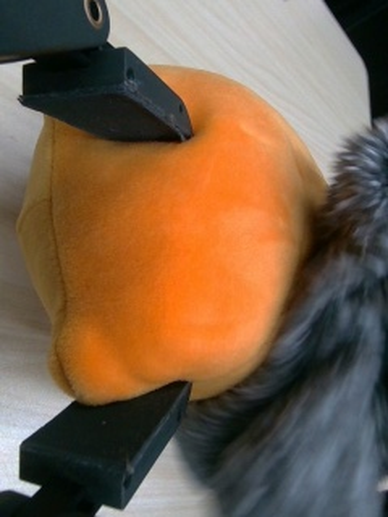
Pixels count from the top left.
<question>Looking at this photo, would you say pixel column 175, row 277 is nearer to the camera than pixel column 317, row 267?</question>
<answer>Yes</answer>
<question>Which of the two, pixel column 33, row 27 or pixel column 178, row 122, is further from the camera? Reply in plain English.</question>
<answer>Pixel column 178, row 122 is the farther one.</answer>
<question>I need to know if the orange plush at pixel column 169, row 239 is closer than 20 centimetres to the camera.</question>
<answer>Yes</answer>
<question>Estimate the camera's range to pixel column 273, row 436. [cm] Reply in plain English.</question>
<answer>The depth is 10.3 centimetres.</answer>
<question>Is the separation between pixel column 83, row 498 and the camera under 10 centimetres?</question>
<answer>Yes</answer>
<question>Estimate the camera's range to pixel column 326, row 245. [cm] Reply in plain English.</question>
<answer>About 8.6 centimetres from the camera.</answer>
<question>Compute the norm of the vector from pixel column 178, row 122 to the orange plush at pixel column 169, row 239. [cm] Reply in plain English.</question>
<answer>Roughly 2.8 centimetres in a straight line.</answer>
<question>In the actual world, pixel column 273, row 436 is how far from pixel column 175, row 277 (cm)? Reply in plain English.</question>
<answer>I get 6.1 centimetres.</answer>
